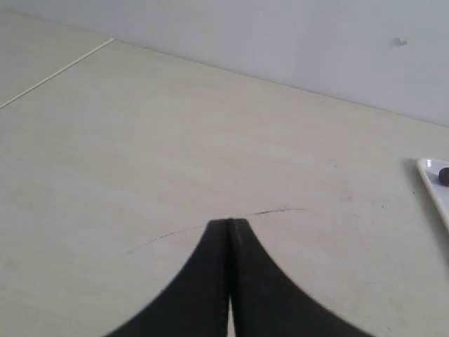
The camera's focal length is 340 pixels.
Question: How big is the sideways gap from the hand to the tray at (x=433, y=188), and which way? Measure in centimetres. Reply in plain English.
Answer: 27.1 centimetres to the right, roughly.

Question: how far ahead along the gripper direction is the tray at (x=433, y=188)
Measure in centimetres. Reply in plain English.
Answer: 30.6 centimetres ahead.

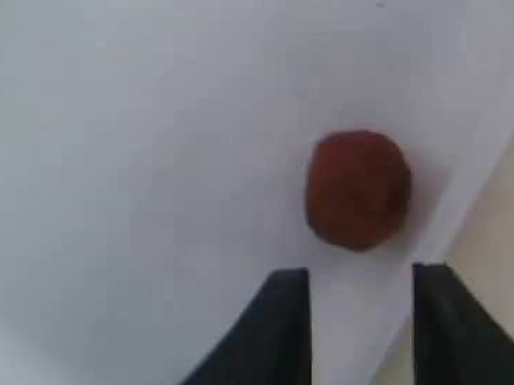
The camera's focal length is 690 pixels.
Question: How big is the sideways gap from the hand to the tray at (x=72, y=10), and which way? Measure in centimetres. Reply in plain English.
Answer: 6.9 centimetres to the left, roughly.

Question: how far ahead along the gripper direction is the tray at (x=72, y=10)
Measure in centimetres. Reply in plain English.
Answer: 6.6 centimetres ahead.

